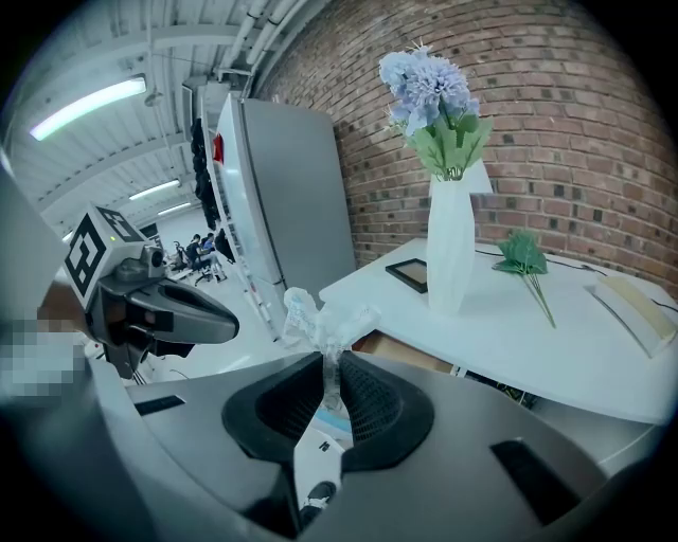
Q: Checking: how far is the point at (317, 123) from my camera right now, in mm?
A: Depth: 663 mm.
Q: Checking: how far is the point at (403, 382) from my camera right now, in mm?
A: Depth: 65 mm.
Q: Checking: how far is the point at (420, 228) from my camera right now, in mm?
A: Depth: 716 mm.
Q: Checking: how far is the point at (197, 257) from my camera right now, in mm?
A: Depth: 3148 mm.
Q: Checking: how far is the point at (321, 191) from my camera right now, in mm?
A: Depth: 770 mm.
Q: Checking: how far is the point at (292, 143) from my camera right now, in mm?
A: Depth: 610 mm.
